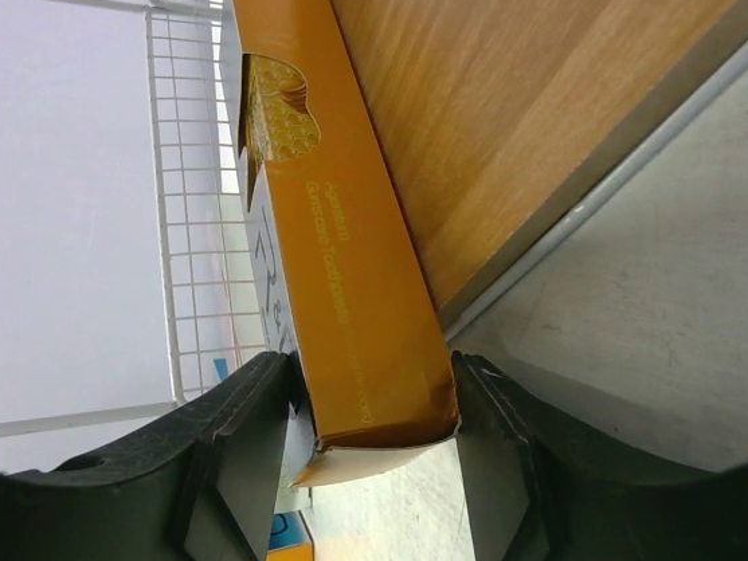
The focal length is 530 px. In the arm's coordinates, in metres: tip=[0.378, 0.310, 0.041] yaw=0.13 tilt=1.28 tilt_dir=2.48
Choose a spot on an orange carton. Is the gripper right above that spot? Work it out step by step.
Orange carton: pixel (343, 293)
Going straight down, the gripper lands at: (463, 348)
Error right in the picture ≈ 0.012 m (as if seen from straight overhead; perspective puts the point's pixel left of the landing spot)
Error up in the picture ≈ 0.020 m
Picture right, in the arm's axes = (cos(yaw), sin(yaw)) = (cos(0.13), sin(0.13)) = (0.992, 0.130)
Picture up, in the arm's axes = (-sin(yaw), cos(yaw)) = (-0.130, 0.992)
Move = error right × picture right + error up × picture up = 0.012 × (0.992, 0.130) + 0.020 × (-0.130, 0.992) = (0.009, 0.021) m
Target = tip + move = (0.378, 0.310) + (0.009, 0.021) = (0.387, 0.331) m
Length of the move = √(0.009² + 0.021²) = 0.023 m
Lined up (within 0.02 m)? 0.023 ≥ 0.02, so no
